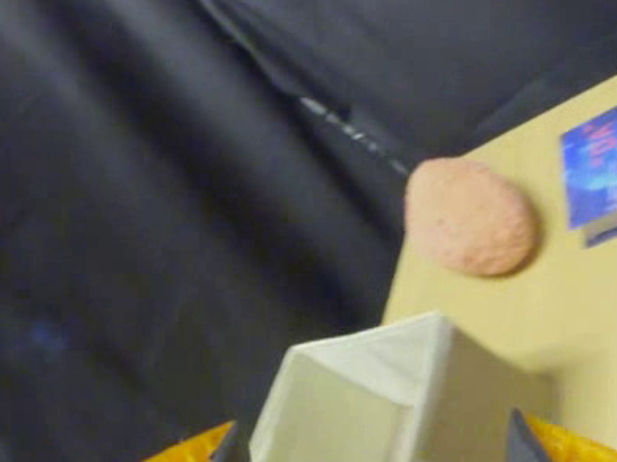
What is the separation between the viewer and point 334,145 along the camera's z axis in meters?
0.934

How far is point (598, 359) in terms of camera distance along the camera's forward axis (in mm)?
387

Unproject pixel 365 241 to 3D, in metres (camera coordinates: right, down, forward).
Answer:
(0.102, 0.021, 0.918)

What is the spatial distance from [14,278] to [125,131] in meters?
0.297

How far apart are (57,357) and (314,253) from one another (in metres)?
0.472

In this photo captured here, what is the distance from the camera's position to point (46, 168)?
65.9cm

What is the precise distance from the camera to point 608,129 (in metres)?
0.506

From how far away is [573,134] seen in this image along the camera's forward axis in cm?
55.8

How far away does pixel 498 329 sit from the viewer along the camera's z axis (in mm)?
521

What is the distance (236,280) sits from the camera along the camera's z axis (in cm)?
76.3

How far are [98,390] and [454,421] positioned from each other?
18.62 inches

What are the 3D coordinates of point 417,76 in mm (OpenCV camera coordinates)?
(183, -308, 839)

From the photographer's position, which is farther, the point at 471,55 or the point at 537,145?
the point at 471,55

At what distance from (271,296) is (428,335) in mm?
454

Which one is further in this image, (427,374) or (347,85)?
(347,85)

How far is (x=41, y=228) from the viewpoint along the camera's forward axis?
633 mm

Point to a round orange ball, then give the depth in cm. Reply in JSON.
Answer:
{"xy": [471, 217], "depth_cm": 53.8}

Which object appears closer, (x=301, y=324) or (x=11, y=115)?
(x=11, y=115)
